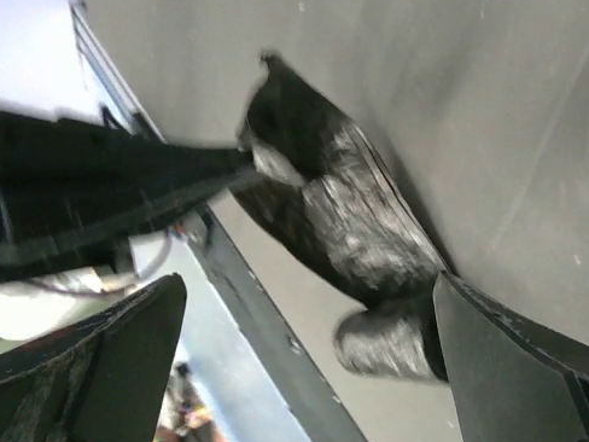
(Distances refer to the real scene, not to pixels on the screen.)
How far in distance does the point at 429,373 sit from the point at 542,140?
125 millimetres

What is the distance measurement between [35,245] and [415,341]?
0.566ft

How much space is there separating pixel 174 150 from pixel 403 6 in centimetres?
12.3

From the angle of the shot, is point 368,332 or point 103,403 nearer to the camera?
point 103,403

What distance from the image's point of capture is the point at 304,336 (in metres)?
0.449

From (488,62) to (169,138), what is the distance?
0.427 m

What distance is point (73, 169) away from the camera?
0.592ft

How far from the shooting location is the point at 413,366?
24.2 cm

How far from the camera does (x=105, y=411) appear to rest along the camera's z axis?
0.318 feet

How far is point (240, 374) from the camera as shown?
0.656 meters

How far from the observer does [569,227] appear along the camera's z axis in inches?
7.37

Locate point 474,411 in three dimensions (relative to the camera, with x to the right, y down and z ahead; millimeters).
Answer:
(44, 46, 112)

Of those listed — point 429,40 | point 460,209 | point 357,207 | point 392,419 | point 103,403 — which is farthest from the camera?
point 392,419

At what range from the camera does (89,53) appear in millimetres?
693

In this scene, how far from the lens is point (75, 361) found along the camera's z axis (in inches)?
3.36

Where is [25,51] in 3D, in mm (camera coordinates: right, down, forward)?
(-382, -242, 689)

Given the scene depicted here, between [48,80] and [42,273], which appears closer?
[42,273]

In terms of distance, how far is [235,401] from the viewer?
73.7 cm

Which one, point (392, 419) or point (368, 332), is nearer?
point (368, 332)

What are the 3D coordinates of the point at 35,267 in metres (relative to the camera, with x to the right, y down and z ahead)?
(-0.095, 0.017, 0.178)

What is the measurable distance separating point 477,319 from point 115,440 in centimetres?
8.6

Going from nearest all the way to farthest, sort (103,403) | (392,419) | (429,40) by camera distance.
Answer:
1. (103,403)
2. (429,40)
3. (392,419)
